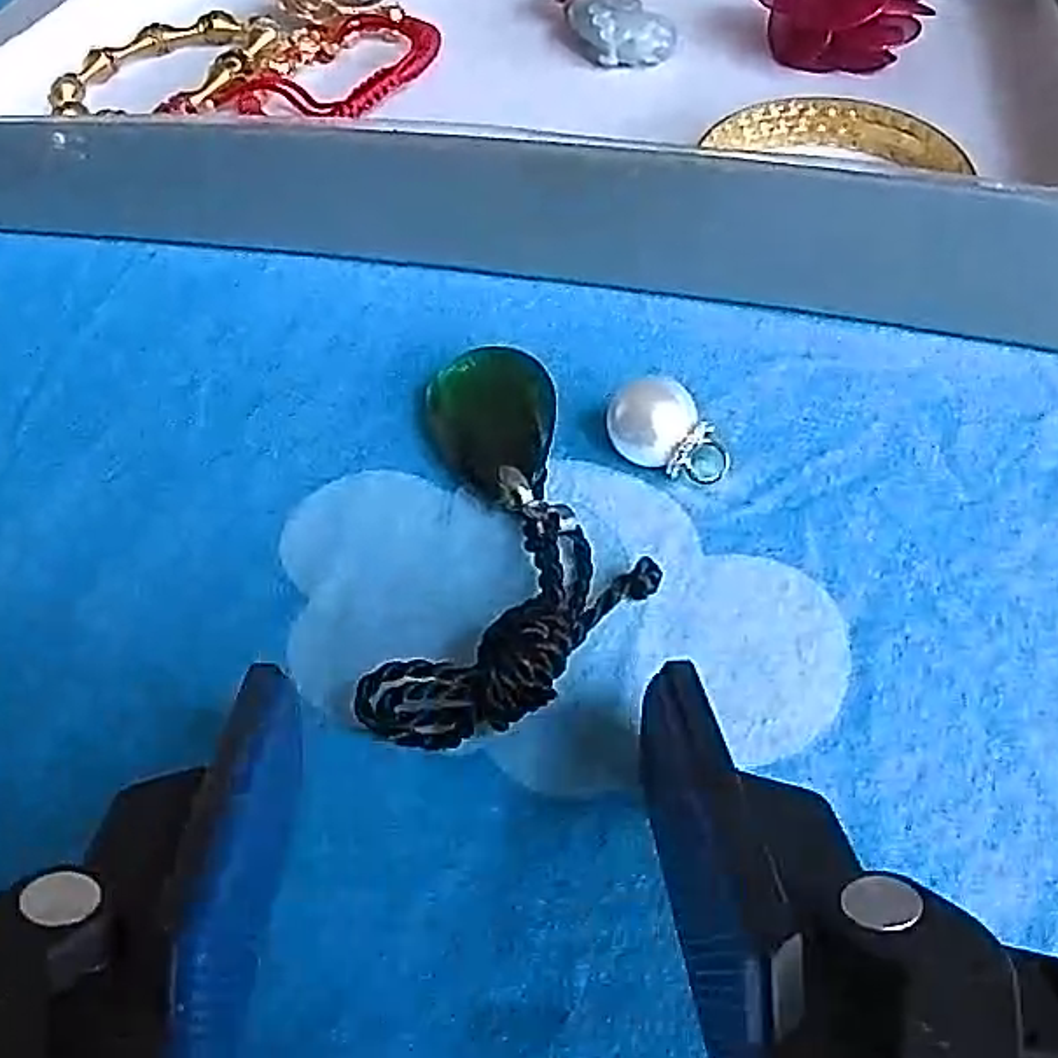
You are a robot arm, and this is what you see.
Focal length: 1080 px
> Quick one: depth of the green pendant?
approx. 6.6 inches
> How wide should I open the fingers to get around the green pendant?
approx. 0.8 inches
